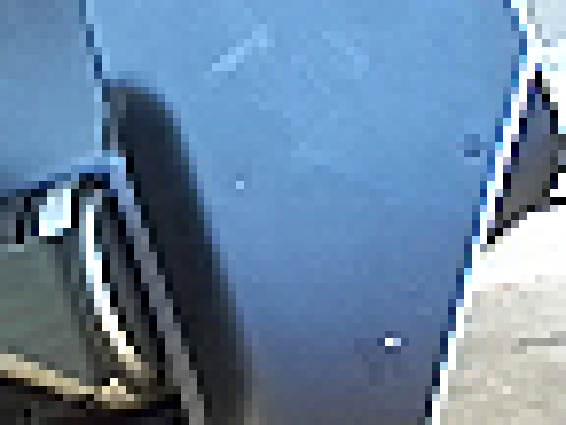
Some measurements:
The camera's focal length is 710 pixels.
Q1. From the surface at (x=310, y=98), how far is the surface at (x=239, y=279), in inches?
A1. 4.3 inches

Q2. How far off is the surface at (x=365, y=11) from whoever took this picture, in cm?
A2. 40.5 centimetres

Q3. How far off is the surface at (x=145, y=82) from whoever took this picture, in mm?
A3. 424 millimetres

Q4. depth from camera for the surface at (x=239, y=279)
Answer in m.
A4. 0.401 metres

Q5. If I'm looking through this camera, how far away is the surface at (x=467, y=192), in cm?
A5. 39.0 centimetres

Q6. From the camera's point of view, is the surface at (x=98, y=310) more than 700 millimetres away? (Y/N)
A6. N

